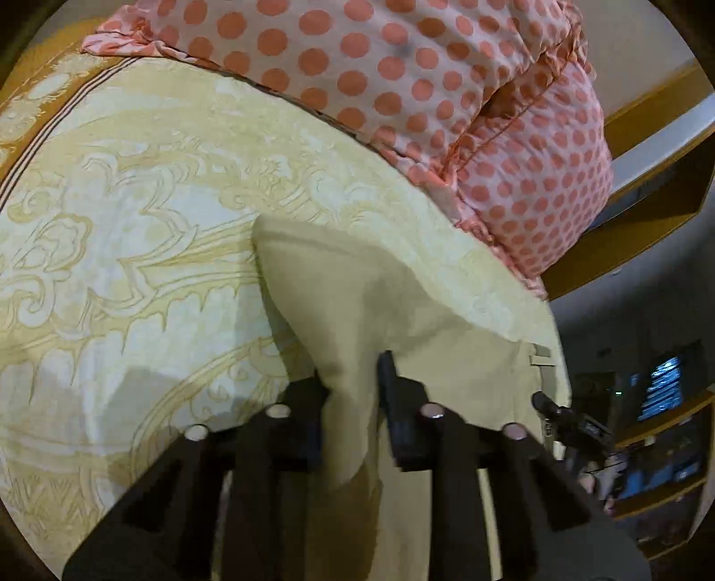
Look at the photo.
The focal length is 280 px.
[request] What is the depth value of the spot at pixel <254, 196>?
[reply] 144 mm
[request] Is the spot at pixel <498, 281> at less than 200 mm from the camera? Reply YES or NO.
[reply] NO
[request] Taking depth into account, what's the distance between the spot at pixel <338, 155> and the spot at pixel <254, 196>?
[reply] 113 mm
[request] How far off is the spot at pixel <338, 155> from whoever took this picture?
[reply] 224 mm
